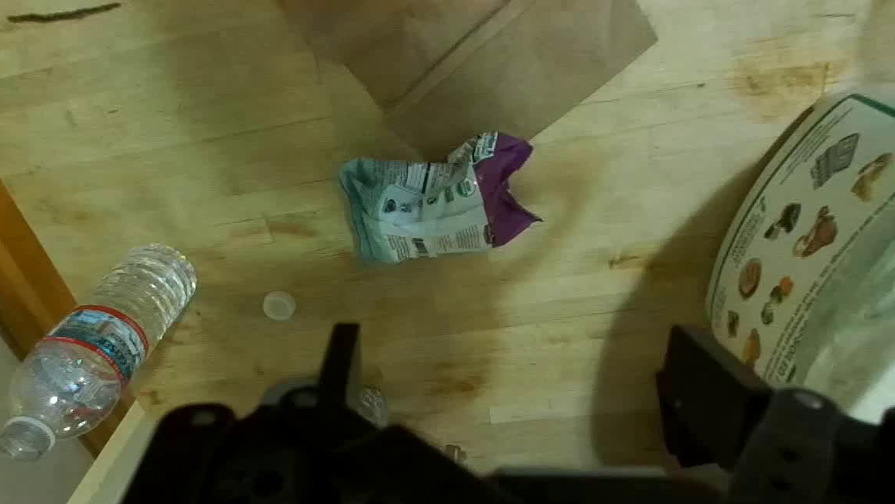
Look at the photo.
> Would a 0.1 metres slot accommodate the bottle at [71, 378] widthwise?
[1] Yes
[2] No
[1] Yes
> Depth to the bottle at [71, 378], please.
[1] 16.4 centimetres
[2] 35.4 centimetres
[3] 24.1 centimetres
[2] 35.4 centimetres
